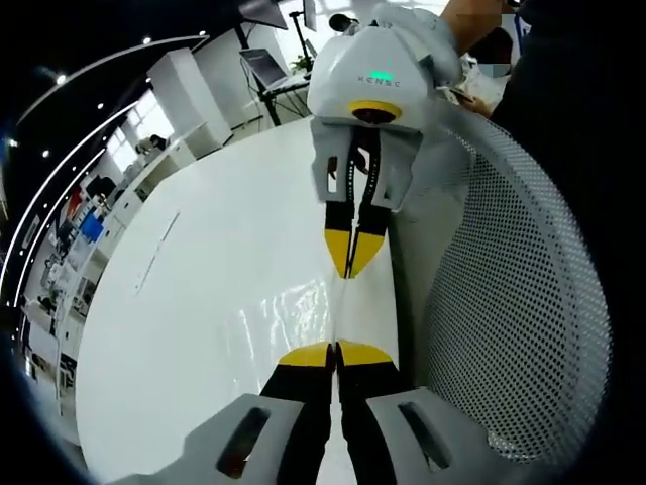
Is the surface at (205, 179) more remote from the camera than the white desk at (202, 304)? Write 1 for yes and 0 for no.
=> 1
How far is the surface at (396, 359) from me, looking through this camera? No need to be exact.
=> Somewhere near 18 cm.
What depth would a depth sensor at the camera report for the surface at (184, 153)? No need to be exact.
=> Its depth is about 253 cm.
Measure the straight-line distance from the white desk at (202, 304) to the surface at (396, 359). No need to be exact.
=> Close to 29 cm.
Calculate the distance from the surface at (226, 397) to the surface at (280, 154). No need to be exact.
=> 57 cm
